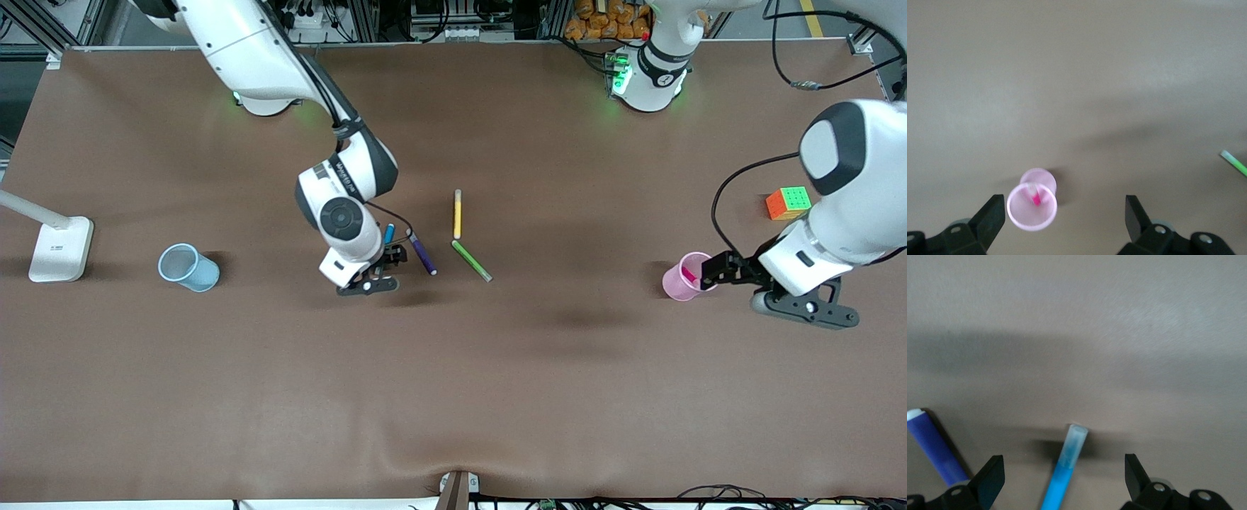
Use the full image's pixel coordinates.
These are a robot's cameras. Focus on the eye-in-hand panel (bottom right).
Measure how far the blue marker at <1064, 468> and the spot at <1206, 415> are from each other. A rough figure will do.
5 in
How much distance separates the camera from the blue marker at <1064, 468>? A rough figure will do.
7 in
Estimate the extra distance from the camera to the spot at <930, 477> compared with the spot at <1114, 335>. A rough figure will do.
1 in
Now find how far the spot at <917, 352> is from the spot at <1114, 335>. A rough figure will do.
6 in
